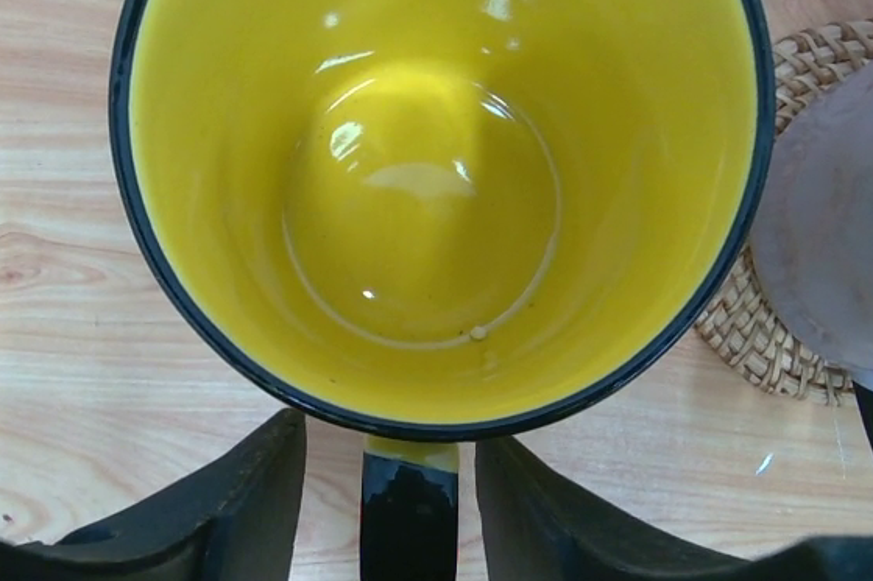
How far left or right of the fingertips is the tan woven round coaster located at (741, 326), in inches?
right 3.9
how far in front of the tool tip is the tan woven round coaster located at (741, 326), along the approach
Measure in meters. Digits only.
0.035
